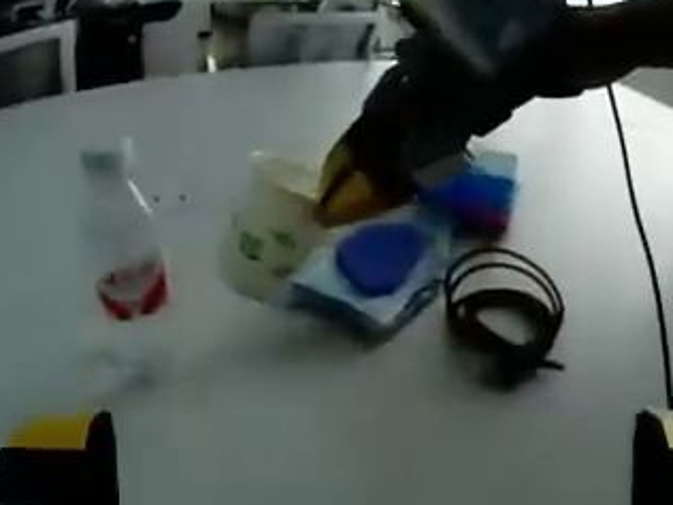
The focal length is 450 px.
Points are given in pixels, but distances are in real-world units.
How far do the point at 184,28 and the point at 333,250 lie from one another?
3.145 m

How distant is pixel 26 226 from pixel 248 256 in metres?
0.377

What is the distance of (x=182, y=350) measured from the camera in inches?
13.96

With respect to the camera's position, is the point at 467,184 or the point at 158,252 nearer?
the point at 158,252

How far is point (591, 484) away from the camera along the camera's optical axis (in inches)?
10.00

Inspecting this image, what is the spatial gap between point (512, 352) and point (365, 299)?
0.437 feet

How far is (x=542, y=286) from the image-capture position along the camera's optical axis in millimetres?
410

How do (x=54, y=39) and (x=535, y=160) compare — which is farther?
(x=54, y=39)

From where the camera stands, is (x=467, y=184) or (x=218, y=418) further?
(x=467, y=184)

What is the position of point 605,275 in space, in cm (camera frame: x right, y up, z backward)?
(29.6, -3.2, -43.9)

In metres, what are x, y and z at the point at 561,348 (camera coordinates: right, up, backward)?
(0.195, -0.089, -0.360)

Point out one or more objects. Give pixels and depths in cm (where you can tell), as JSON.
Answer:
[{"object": "clear water bottle", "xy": [120, 263]}, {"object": "blue-and-white tissue pack", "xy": [369, 269], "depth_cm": 42.2}, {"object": "cup", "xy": [260, 235], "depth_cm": 29.2}, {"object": "white table", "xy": [312, 474], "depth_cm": 27.5}, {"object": "coiled black cable", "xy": [499, 305]}]

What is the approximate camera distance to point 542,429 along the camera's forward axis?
0.975ft

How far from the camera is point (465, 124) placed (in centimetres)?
22.9

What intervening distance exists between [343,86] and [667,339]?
799 millimetres

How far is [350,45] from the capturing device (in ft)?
4.030

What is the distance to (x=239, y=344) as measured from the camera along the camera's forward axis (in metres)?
0.364

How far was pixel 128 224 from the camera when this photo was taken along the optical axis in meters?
0.254
